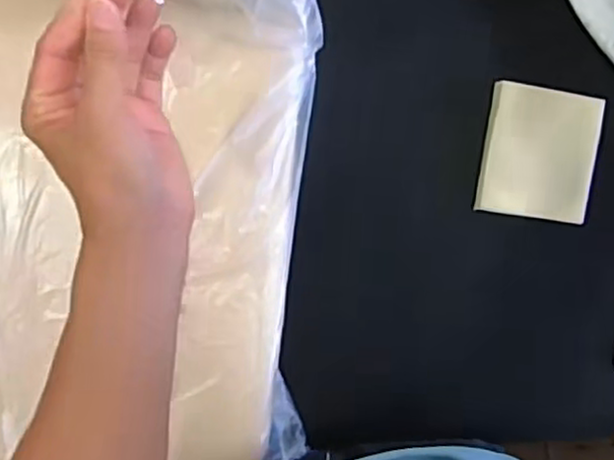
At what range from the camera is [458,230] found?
0.675 meters

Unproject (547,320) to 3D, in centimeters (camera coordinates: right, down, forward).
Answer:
(24.2, 9.1, 65.2)

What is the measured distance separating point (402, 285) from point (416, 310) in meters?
0.030

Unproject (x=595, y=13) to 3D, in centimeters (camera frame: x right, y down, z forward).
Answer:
(26.2, -19.8, 59.1)

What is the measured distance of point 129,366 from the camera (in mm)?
425

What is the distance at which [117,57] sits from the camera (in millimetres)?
416

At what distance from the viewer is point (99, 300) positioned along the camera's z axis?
422 millimetres

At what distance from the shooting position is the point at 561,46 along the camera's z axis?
2.016 feet

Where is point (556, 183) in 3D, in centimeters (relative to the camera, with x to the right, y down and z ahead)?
(23.3, -4.4, 60.9)

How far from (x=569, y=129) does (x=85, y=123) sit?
411 millimetres

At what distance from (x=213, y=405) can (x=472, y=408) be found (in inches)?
10.04

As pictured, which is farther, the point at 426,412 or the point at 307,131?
the point at 426,412

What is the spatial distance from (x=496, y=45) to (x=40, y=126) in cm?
41.2

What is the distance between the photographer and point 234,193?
58.2cm

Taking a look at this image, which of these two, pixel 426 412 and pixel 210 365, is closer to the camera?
pixel 210 365

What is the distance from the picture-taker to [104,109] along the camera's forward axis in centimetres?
41.3

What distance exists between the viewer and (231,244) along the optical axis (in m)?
0.589

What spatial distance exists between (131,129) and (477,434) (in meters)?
0.451

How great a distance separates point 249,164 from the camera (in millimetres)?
577

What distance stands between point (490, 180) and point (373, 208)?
0.133 metres
